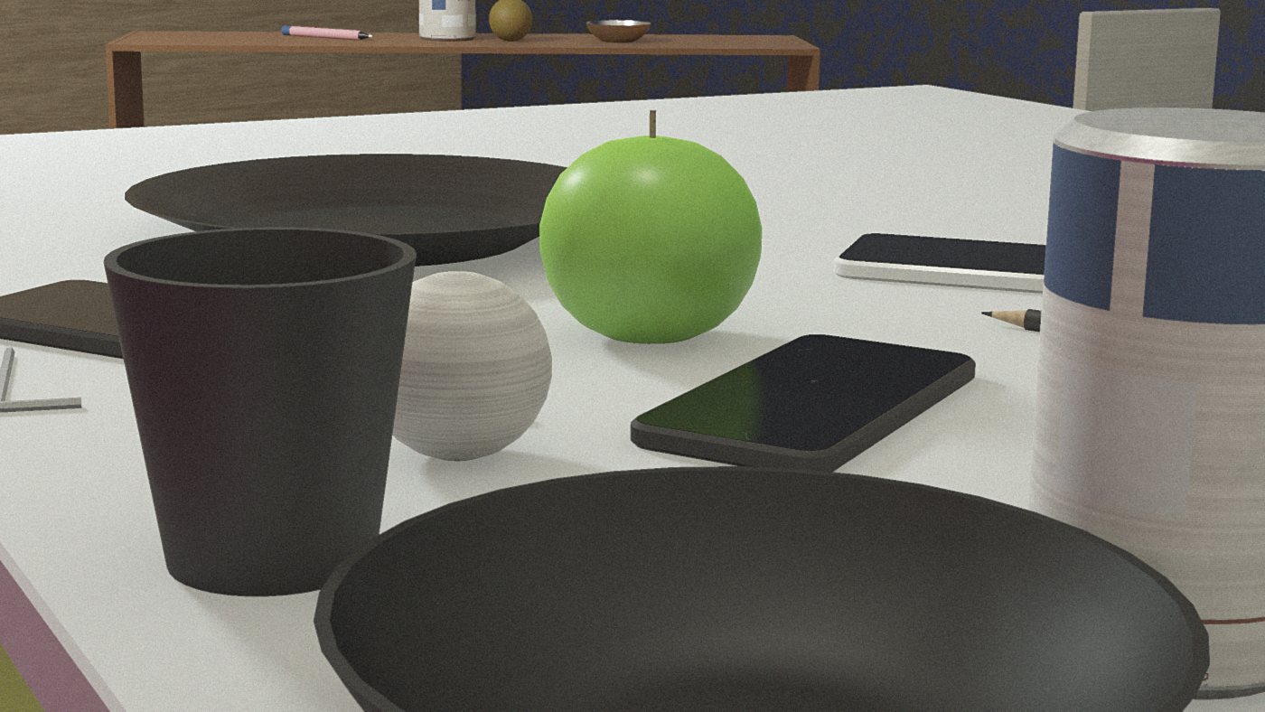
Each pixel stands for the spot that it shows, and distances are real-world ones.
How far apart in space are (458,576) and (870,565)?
9.4 centimetres

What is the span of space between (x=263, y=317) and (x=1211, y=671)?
0.225 m

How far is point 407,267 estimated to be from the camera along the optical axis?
46.7 cm

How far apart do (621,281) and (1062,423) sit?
287 mm

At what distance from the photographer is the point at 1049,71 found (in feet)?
13.609

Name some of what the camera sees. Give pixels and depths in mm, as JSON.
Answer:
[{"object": "cup", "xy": [263, 396], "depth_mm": 450}, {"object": "plate", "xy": [365, 199], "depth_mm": 991}]

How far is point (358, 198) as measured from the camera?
0.991 meters

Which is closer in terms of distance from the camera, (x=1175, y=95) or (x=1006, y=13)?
(x=1175, y=95)

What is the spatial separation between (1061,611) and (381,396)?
172mm

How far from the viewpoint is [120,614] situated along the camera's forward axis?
1.500 ft

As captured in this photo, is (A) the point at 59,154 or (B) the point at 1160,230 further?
(A) the point at 59,154

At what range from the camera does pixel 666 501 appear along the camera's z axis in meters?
0.446

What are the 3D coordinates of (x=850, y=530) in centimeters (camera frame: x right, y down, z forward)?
(5.0, 4.0, 44.2)

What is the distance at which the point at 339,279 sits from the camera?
0.449 meters

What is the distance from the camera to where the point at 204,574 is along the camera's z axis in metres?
0.470

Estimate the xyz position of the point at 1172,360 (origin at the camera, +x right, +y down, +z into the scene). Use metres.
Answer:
(0.112, 0.001, 0.398)

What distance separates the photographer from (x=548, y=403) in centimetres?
64.2

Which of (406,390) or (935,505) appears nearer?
(935,505)
